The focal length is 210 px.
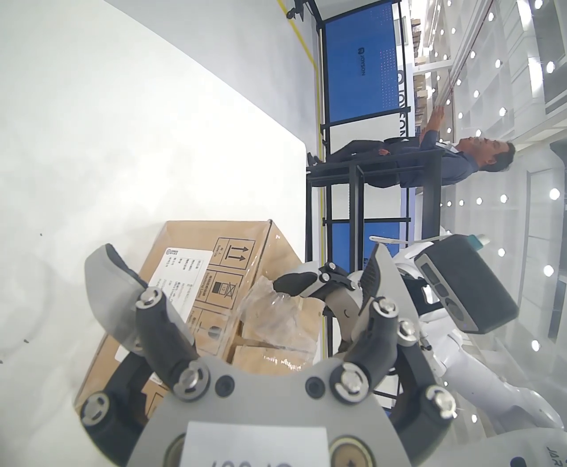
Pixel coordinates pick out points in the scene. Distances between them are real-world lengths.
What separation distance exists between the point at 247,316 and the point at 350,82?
12.016ft

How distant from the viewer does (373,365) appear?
0.067 m

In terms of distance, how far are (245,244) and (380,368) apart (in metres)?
0.165

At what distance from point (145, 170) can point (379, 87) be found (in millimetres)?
3467

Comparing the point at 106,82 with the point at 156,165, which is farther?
the point at 156,165

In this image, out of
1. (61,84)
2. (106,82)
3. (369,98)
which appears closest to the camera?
(61,84)

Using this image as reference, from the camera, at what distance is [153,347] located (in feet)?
0.229

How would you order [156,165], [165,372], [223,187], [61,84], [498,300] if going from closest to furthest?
[165,372] → [498,300] → [61,84] → [156,165] → [223,187]

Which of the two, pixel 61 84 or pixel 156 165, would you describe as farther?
pixel 156 165

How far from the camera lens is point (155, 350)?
0.228 ft

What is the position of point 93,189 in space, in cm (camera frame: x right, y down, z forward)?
(-18.5, -5.0, 21.3)

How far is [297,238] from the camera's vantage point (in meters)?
0.740

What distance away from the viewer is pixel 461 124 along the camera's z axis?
4503 mm

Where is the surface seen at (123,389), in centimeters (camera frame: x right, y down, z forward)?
(-5.3, 5.4, 7.1)

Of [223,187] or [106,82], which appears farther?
[223,187]

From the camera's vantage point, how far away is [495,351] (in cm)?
416.3

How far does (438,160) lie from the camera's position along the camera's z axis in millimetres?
830

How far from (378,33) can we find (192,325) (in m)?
3.998

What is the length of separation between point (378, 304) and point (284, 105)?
7.925 feet

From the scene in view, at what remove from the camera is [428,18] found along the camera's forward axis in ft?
10.640

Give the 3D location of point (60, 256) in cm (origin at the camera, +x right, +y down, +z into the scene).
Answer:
(-20.0, 1.8, 19.1)

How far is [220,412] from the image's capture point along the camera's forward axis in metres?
0.054

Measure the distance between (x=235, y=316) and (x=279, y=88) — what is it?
7.660ft
